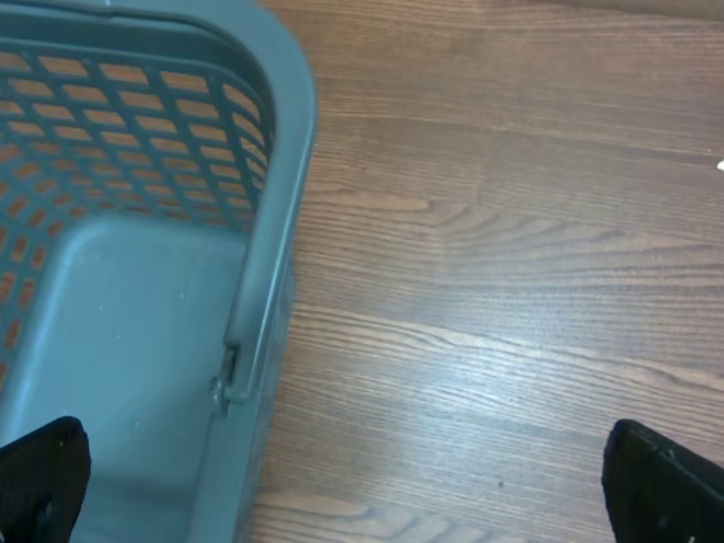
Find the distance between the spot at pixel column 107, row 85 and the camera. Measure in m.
0.26 m
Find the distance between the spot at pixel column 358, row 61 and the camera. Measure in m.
0.53 m
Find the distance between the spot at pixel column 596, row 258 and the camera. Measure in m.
0.47 m
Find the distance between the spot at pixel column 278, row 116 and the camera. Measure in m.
0.20 m
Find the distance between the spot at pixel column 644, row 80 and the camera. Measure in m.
0.52 m
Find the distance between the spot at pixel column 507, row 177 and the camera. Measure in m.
0.49 m
